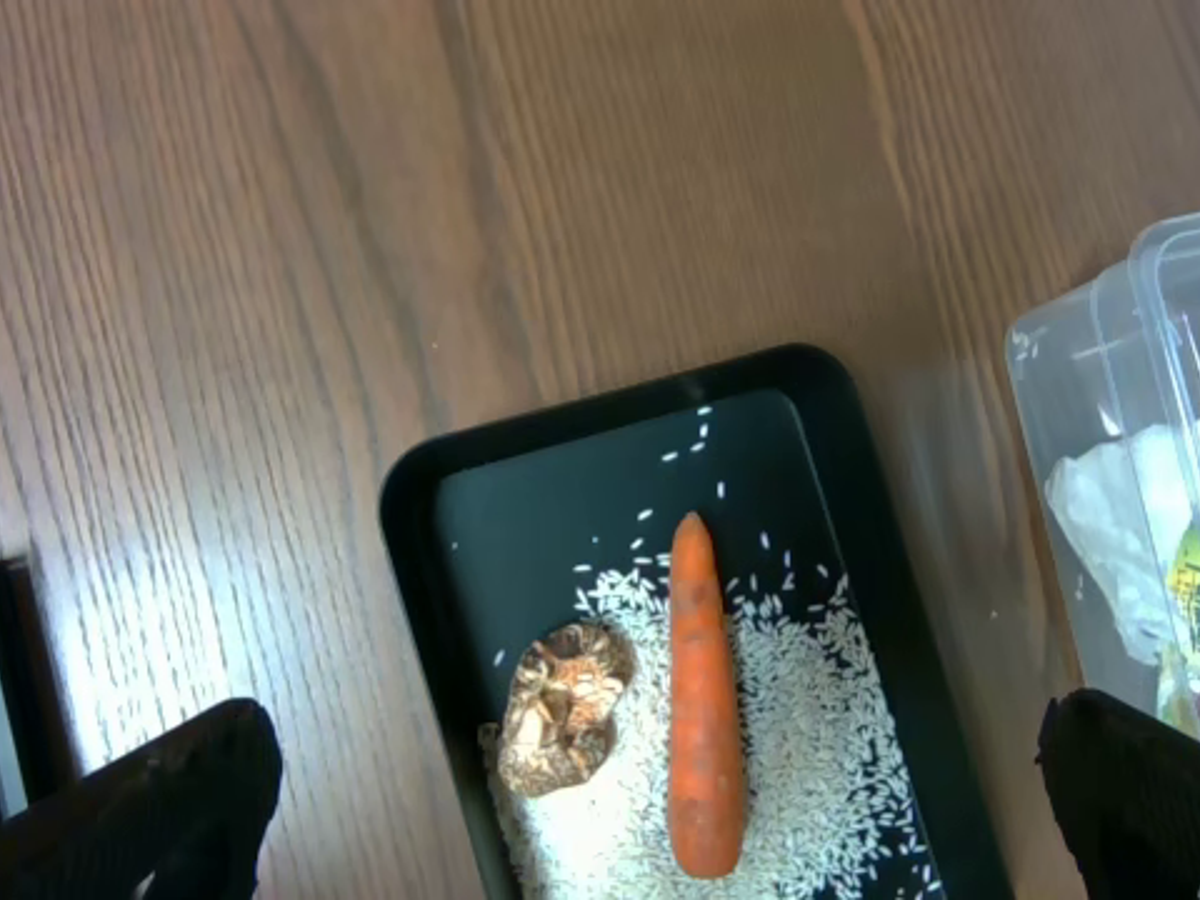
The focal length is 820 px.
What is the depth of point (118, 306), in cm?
30.1
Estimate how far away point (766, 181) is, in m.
0.37
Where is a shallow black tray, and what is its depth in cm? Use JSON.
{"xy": [526, 486], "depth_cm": 32.5}
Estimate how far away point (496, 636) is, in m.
0.32
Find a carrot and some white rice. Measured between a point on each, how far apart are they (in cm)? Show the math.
Carrot: pixel (703, 723), depth: about 30.9 cm
White rice: pixel (826, 776), depth: about 33.9 cm
Offset across the image: about 6.2 cm
Depth offset = 33.9 - 30.9 = 3.0 cm
Total distance = sqrt(offset across the image^2 + depth offset^2) = sqrt(6.2^2 + 3.0^2) = 6.9 cm
